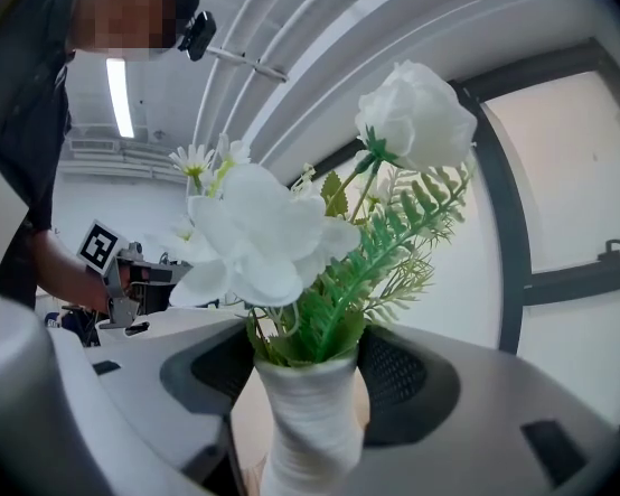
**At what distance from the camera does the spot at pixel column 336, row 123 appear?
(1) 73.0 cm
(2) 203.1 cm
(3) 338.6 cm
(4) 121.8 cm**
1

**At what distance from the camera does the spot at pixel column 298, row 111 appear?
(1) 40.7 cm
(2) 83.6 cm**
2

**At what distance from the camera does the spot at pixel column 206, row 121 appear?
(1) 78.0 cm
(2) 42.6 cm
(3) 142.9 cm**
1

